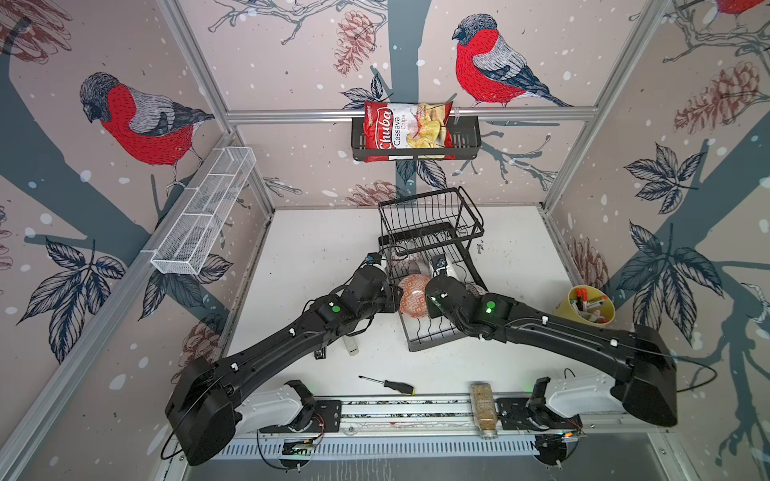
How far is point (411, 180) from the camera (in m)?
1.193
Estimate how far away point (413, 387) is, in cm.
78.1
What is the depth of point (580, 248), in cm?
106.1
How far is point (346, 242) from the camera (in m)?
1.116
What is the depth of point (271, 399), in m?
0.570
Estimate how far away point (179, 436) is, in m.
0.416
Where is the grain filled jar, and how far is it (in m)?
(483, 409), 0.713 m
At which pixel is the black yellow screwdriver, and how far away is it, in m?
(408, 389), 0.774 m
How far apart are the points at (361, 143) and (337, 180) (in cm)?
27.0
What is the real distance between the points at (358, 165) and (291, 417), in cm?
82.9
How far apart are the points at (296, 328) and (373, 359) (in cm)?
40.5
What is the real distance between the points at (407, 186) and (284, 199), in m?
0.524
